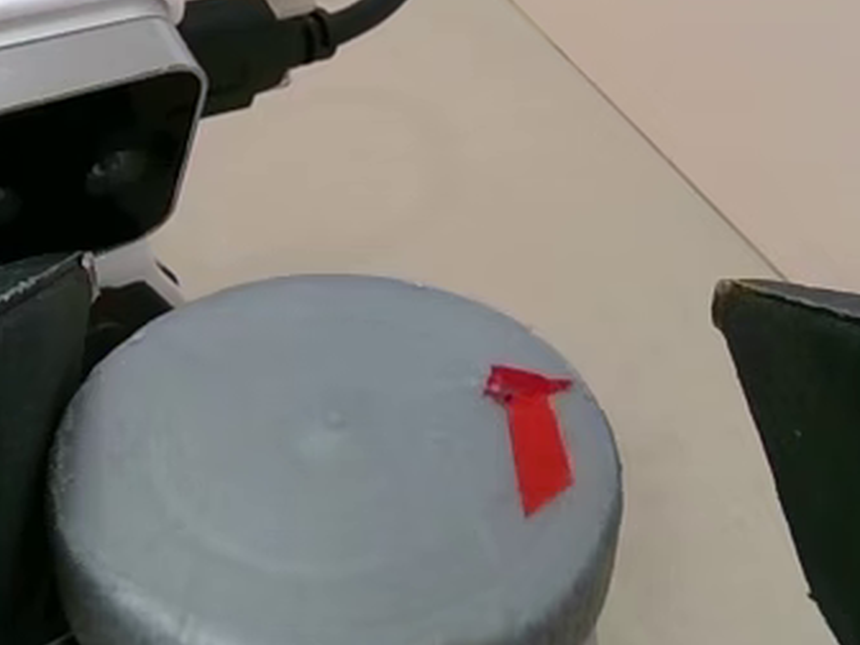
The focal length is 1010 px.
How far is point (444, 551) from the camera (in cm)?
7.4
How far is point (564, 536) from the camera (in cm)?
7.6
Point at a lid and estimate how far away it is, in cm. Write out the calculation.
Location: (323, 477)
Edge pixels: (49, 479), (616, 548)
Apparent size = √((616 − 49)² + (548 − 479)²) = 571 px
True size ≈ 4.5 cm
Depth = focal length × true size ÷ apparent size = 1010 × 4.5 ÷ 571 = 8.0 cm
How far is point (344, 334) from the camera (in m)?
0.090
